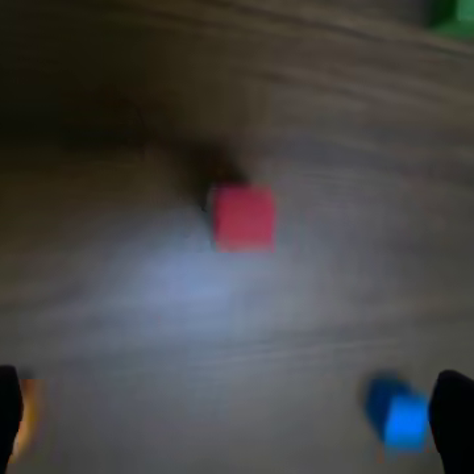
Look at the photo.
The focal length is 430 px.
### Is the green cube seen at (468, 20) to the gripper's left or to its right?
right

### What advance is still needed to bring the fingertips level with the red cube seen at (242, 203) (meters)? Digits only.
0.113

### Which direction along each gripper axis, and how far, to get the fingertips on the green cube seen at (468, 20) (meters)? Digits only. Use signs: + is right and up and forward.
(0.123, 0.079, 0.180)

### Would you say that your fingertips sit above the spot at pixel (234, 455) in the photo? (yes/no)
Yes.

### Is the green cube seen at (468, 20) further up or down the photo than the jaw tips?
Up.

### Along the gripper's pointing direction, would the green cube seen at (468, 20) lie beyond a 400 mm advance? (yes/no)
No.

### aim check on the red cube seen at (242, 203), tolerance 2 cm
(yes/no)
Yes.

